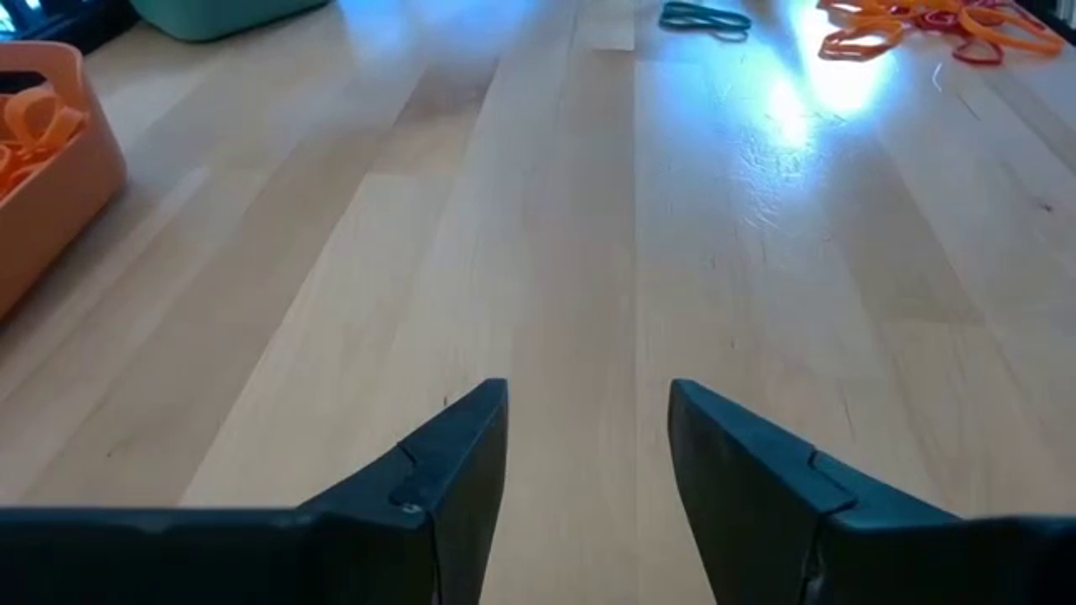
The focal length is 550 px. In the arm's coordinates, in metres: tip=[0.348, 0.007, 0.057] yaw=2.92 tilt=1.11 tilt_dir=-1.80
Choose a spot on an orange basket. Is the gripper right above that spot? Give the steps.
Orange basket: pixel (51, 204)
Spot straight below the gripper: (579, 529)
Offset right in the picture ≈ -0.207 m
Offset up in the picture ≈ 0.118 m
Picture right, in the arm's axes = (cos(yaw), sin(yaw)) = (cos(2.92), sin(2.92)) = (-0.976, 0.220)
Picture up, in the arm's axes = (-sin(yaw), cos(yaw)) = (-0.220, -0.976)
Move = offset right * picture right + offset up * picture up = -0.207 * (-0.976, 0.220) + 0.118 * (-0.220, -0.976) = (0.176, -0.161) m
Target = tip + move = (0.348, 0.007) + (0.176, -0.161) = (0.524, -0.154) m
Length of the move = sqrt(0.176^2 + (-0.161)^2) = 0.239 m
Lined up (within 0.02 m)? 0.239 >= 0.02, so no
